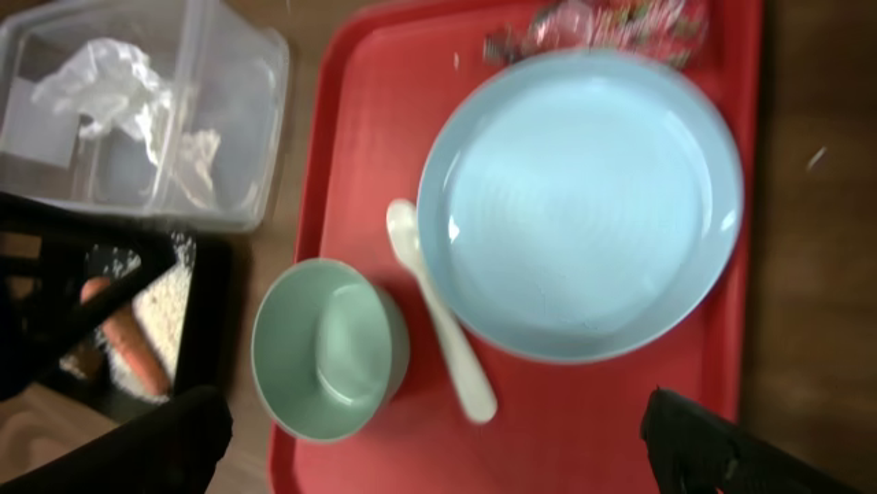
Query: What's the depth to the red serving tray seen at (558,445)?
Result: The red serving tray seen at (558,445) sits about 26.6 centimetres away.
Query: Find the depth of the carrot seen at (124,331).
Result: Somewhere near 42.9 centimetres.
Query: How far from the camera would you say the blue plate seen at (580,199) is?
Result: Its depth is about 27.4 centimetres.
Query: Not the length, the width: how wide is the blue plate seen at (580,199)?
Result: Looks like 18.4 centimetres.
